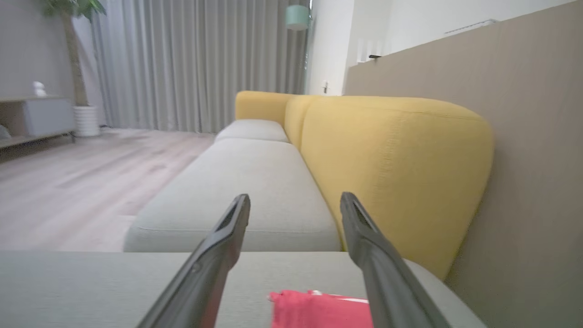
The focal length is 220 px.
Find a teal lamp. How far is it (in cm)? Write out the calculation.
Pixel: (296, 12)
Edges: (285, 17), (309, 17)
Size in the image = 309 - 285 = 24 px
True size: about 28.6 cm
Distance from the camera = focal length * true size / size in the image = 220 * 28.6 / 24 = 262.2 cm
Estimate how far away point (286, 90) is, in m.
3.424
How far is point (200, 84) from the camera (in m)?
3.262
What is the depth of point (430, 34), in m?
1.147
